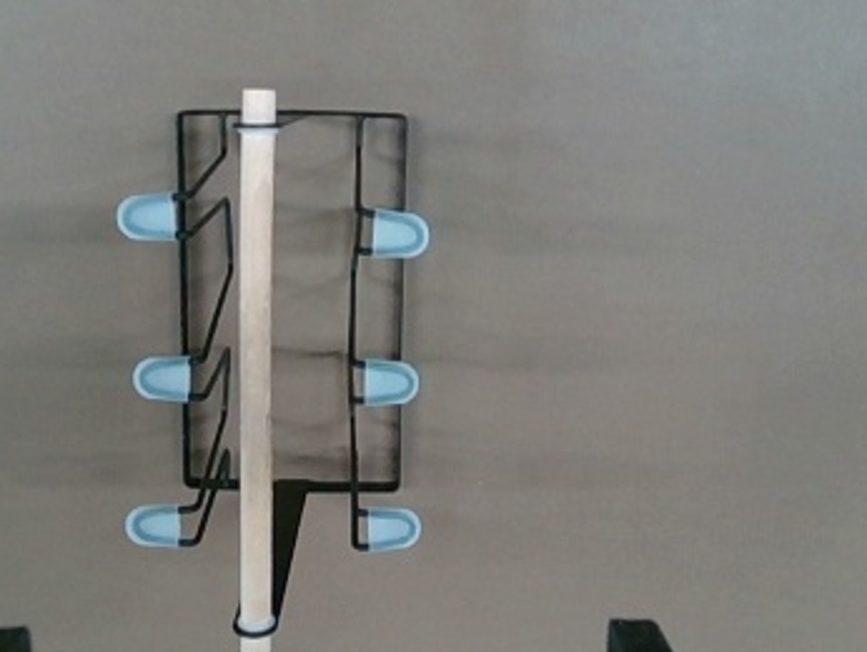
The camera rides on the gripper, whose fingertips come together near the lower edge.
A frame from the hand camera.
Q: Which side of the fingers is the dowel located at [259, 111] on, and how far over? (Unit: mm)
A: left 40 mm
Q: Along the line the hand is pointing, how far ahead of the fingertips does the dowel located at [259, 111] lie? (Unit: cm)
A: about 22.9 cm
